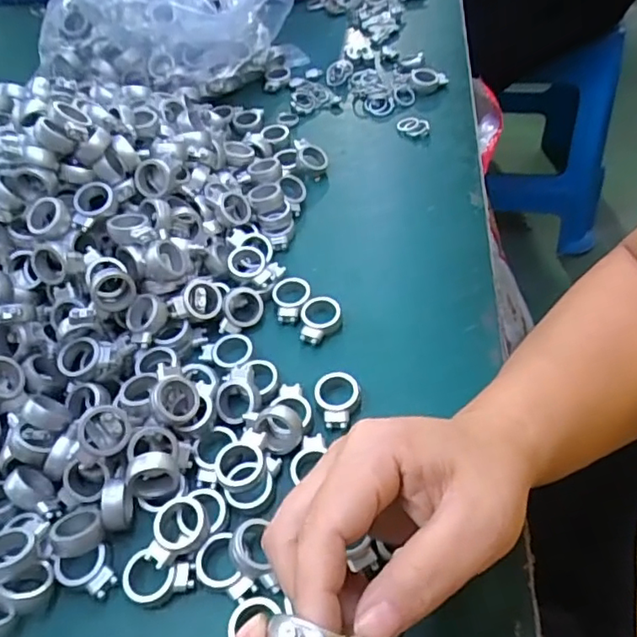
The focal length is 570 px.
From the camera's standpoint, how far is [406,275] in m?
0.396

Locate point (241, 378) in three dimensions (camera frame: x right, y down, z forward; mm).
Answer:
(-44, 35, 331)

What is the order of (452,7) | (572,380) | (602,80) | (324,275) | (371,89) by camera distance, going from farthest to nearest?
(602,80) > (452,7) > (371,89) > (324,275) > (572,380)

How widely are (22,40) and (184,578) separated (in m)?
0.732

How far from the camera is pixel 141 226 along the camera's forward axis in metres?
0.360

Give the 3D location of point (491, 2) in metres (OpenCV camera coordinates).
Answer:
(0.232, -0.423, 0.768)

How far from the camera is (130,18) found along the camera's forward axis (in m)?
0.468

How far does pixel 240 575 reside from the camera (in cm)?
27.2

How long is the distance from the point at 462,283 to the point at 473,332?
4.1 cm

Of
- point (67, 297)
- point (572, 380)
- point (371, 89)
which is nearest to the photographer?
point (572, 380)

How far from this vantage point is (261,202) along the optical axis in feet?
1.345

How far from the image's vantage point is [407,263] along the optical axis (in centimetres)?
40.3

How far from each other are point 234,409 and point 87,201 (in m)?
0.171

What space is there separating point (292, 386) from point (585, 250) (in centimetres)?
113.8

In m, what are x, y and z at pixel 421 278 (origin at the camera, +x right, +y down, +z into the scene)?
(0.071, -0.027, 0.394)

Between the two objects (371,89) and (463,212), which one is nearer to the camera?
(463,212)

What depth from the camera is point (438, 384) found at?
13.36 inches

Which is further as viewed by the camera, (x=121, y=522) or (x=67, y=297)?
(x=67, y=297)

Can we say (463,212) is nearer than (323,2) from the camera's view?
Yes

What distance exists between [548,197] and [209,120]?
897mm

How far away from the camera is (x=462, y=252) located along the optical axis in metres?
0.402

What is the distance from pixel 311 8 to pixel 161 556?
57.1 centimetres

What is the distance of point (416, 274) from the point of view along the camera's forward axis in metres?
0.396
